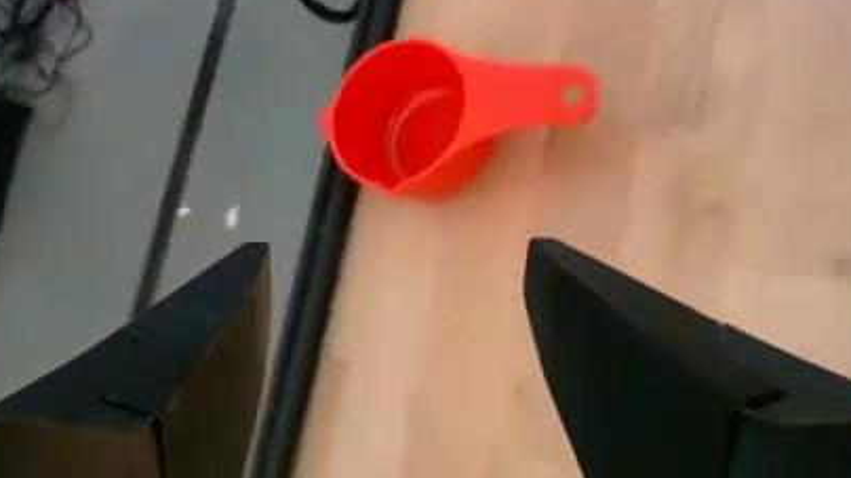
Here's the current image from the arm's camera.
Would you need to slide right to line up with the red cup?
Yes
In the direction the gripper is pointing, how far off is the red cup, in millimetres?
Approx. 303 millimeters
